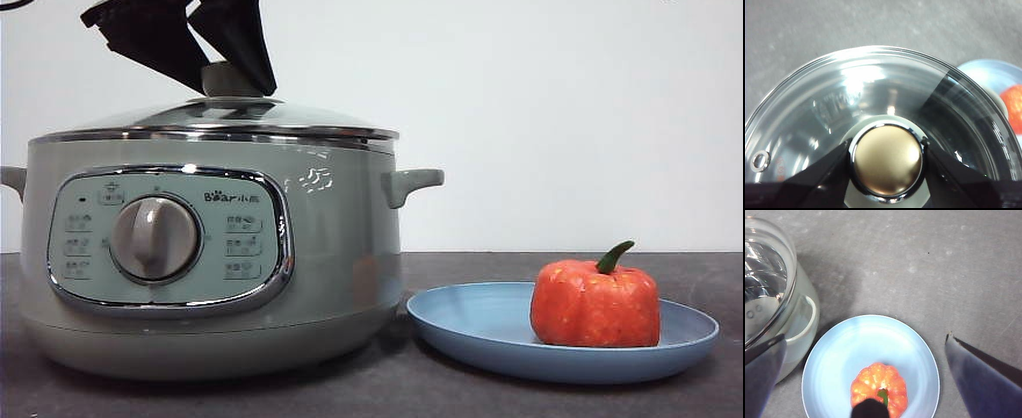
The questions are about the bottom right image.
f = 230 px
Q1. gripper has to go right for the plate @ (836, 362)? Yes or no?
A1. No.

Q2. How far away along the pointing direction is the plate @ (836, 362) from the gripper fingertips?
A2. 191 mm.

